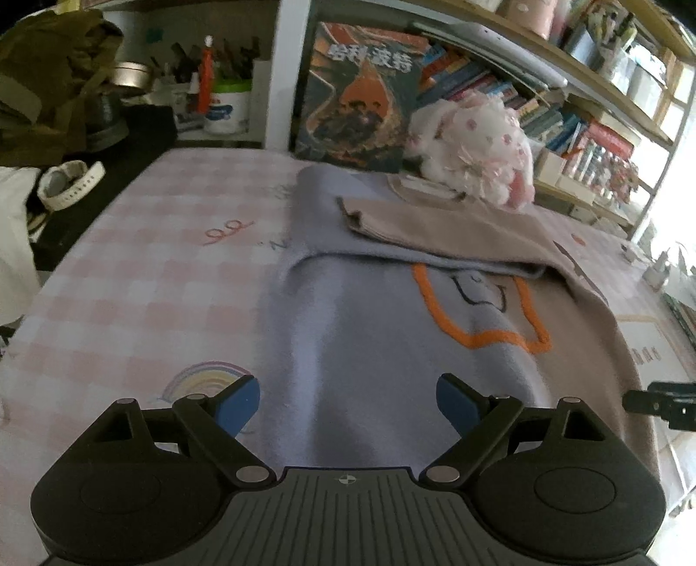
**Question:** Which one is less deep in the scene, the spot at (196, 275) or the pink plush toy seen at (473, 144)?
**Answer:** The spot at (196, 275)

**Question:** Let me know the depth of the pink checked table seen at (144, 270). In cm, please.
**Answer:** Approx. 24.6 cm

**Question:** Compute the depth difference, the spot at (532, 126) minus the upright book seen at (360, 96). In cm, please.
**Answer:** Approx. 12.9 cm

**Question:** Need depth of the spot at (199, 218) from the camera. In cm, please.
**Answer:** Approx. 31.4 cm

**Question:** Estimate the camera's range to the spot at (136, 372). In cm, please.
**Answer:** Approx. 18.0 cm

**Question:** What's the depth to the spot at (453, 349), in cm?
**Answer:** Approx. 23.8 cm

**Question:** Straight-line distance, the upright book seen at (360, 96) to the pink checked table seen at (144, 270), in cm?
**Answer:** Approx. 38.0 cm

